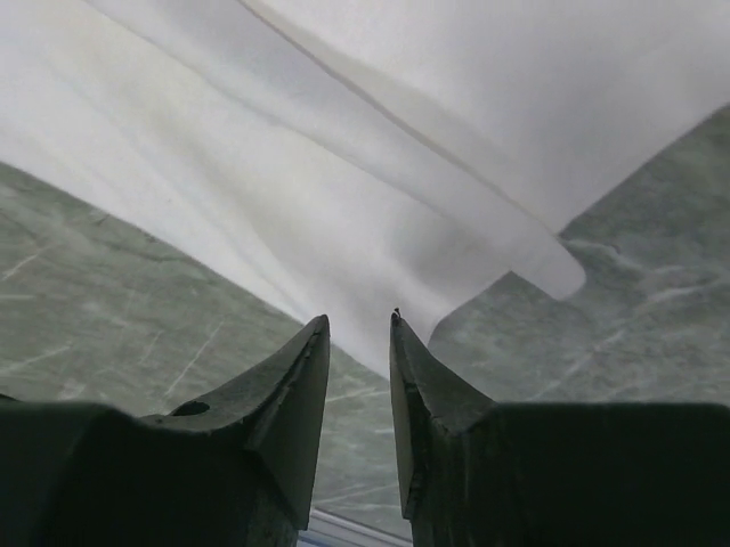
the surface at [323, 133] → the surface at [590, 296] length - 13.5 cm
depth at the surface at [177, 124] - 15.3 cm
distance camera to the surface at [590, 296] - 19.8 cm
